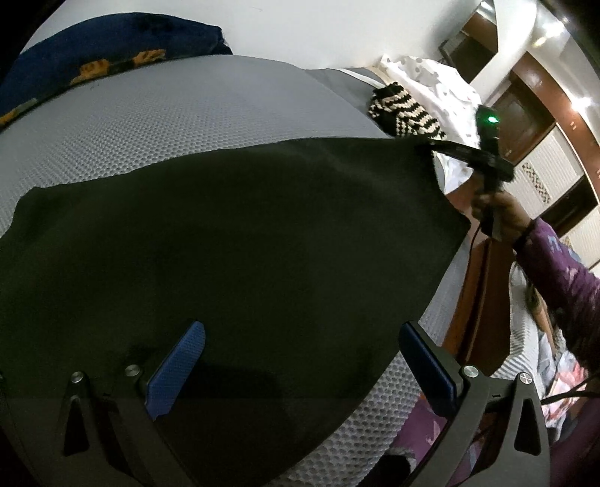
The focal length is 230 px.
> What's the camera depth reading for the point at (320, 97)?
14.3 in
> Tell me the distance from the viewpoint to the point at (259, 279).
5.2 in
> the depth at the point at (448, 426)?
1.6 in
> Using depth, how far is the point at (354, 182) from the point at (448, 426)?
8.3 in
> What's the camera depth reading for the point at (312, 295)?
5.6 in
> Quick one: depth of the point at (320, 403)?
4.4 in
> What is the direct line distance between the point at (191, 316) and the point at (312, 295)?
2.9 in
